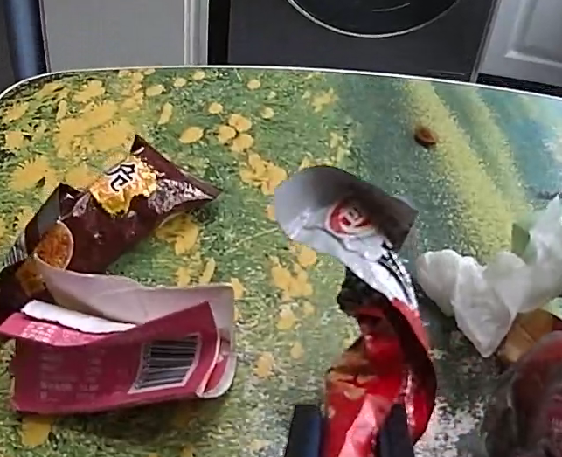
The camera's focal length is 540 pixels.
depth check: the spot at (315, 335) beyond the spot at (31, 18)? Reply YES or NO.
NO

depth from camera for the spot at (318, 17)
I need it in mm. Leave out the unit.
1112

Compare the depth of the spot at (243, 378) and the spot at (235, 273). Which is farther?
spot at (235, 273)

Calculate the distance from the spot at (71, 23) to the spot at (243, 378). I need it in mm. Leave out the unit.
1067

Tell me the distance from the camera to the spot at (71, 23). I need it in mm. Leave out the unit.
1019

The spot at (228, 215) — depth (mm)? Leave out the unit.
240

